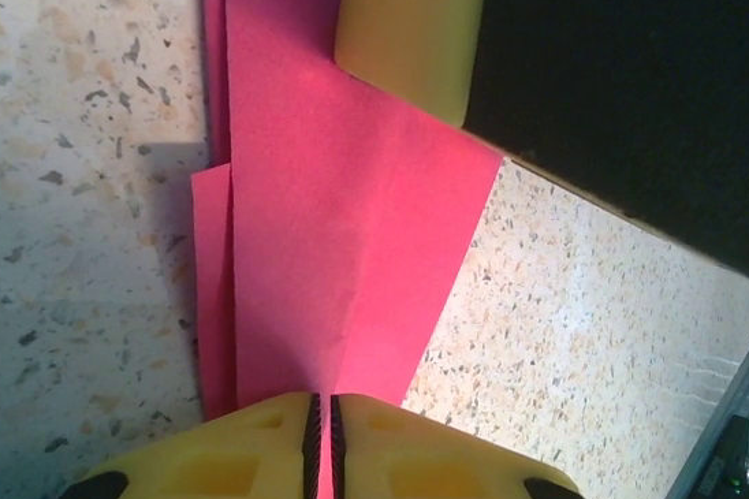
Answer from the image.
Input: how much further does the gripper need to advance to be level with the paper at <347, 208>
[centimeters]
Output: 3 cm along the approach axis.
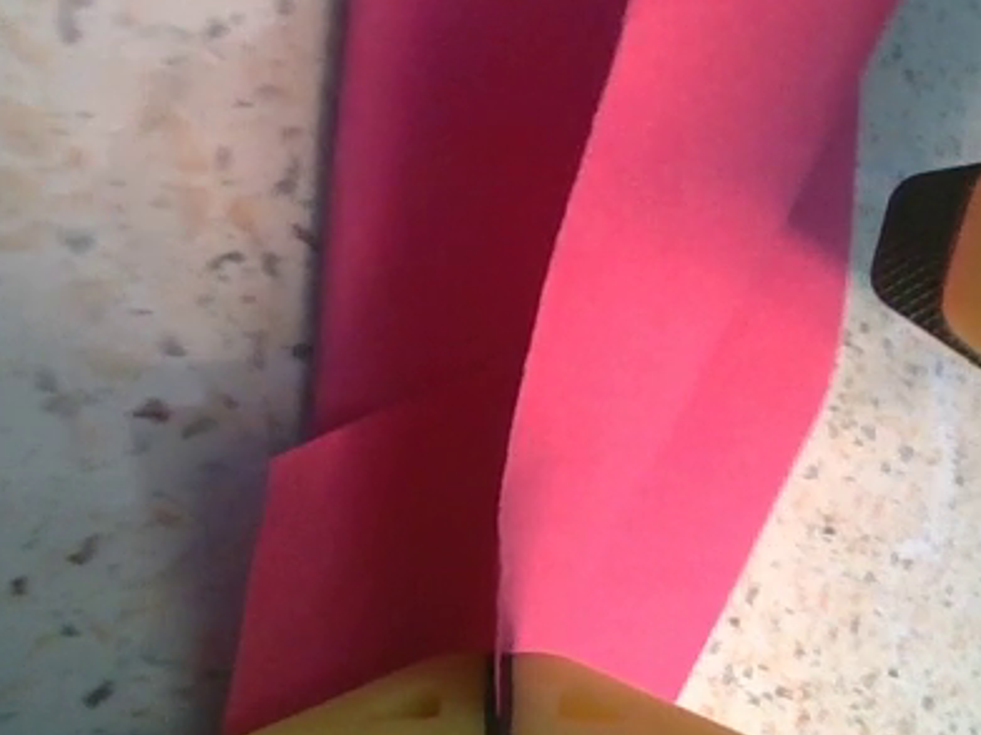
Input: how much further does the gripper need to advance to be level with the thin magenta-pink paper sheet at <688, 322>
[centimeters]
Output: 2 cm along the approach axis.
